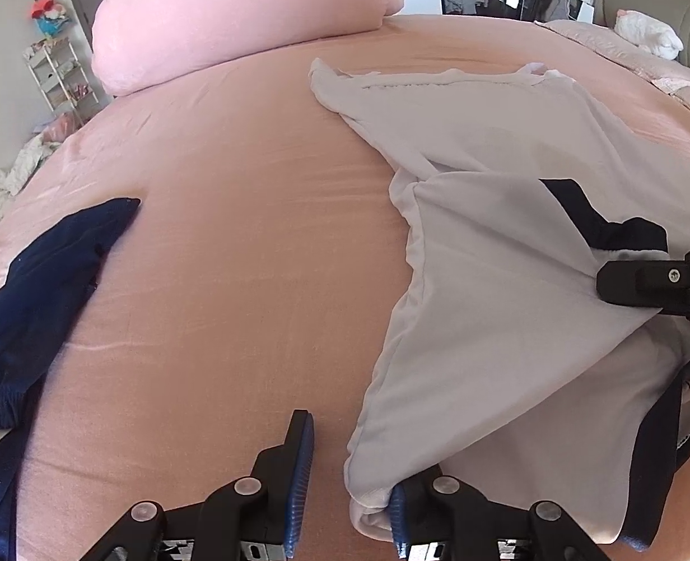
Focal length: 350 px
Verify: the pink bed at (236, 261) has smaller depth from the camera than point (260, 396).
Nope

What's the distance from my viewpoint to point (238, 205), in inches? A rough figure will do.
Approximately 9 in

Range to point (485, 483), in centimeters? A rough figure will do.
Approximately 9 cm

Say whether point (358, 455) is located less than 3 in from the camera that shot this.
Nope

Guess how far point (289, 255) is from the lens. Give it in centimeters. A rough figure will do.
Approximately 18 cm

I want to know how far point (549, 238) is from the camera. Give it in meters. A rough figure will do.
Approximately 0.13 m

